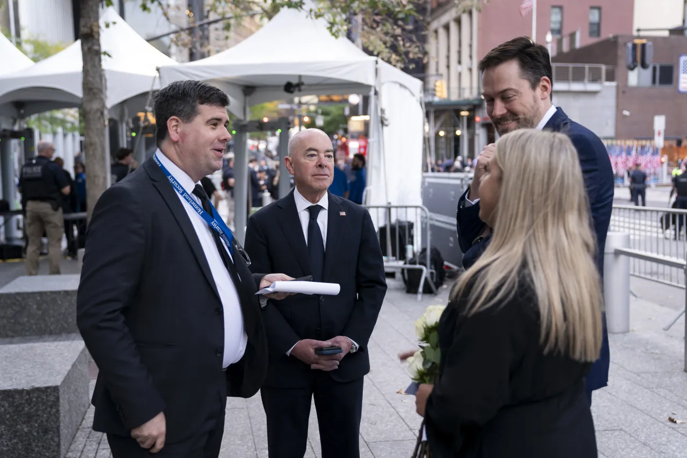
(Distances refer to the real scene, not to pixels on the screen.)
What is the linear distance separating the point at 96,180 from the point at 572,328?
738 centimetres

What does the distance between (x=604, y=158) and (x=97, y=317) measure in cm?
184

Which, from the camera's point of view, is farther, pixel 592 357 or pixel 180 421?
pixel 180 421

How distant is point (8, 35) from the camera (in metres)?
23.4

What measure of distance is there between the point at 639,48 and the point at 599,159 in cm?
2204

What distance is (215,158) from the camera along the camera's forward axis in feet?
8.66

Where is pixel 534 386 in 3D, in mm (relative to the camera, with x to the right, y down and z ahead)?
(527, 433, 1920)

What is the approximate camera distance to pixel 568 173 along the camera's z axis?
1.93 meters

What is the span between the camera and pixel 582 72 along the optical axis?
164 feet

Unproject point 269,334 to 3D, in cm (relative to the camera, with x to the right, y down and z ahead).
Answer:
(-35, 50, 332)

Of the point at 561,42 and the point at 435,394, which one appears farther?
the point at 561,42

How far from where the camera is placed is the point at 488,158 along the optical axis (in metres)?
2.31

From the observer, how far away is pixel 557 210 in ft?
6.29

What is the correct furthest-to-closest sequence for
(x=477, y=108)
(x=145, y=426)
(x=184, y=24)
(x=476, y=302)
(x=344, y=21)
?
(x=477, y=108), (x=184, y=24), (x=344, y=21), (x=145, y=426), (x=476, y=302)

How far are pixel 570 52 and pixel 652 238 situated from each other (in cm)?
5327

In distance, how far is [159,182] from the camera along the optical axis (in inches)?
98.4

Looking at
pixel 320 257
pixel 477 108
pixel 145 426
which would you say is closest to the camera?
pixel 145 426

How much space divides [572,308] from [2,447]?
11.7 ft

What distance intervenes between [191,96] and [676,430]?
167 inches

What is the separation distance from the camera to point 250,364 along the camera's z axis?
2.85 m

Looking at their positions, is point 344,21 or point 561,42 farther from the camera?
point 561,42

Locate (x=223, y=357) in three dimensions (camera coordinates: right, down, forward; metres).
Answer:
(-0.45, 0.49, 2.64)

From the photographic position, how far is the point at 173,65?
10328mm
